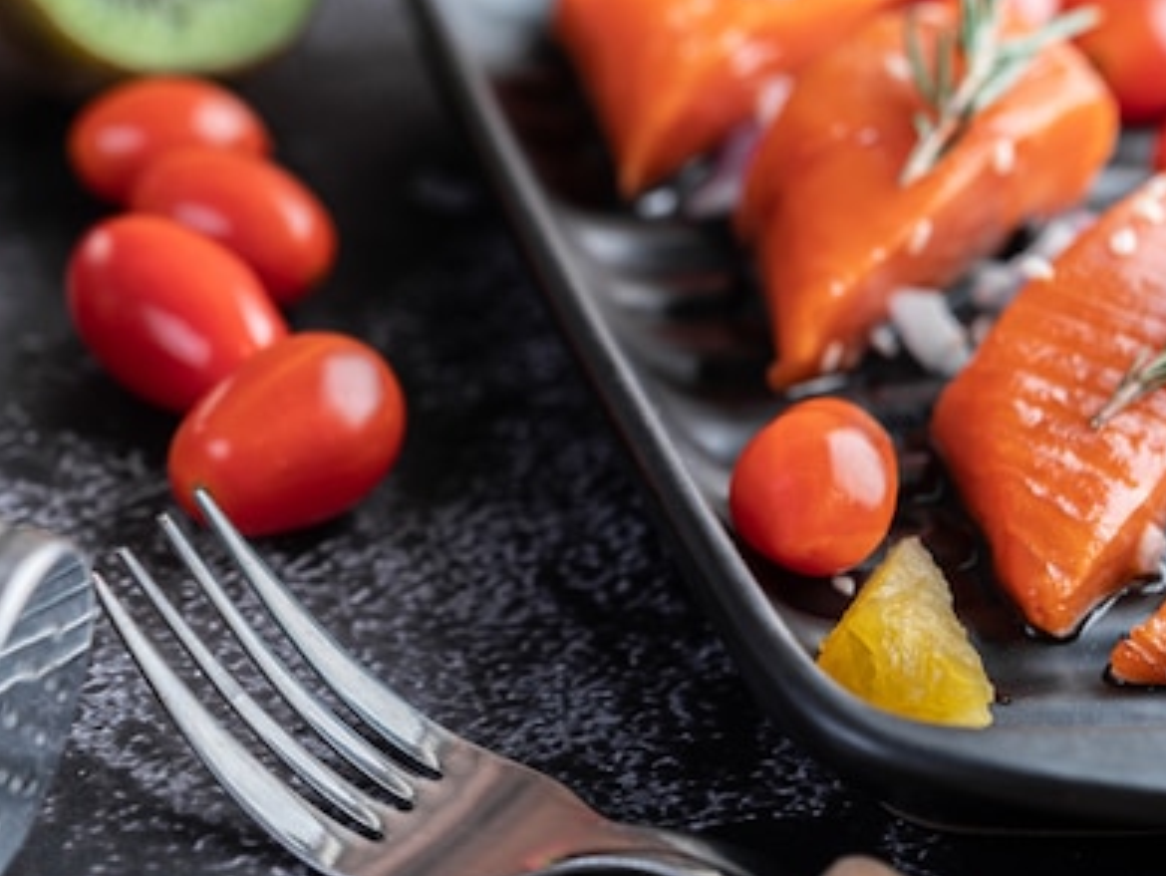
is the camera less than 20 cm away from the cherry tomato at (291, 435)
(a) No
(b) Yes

a

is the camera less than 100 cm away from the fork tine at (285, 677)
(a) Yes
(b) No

a

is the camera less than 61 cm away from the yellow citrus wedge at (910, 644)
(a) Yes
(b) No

a

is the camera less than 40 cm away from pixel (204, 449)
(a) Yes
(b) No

b

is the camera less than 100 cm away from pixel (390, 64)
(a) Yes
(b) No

a

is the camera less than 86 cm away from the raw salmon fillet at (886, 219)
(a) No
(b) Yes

b

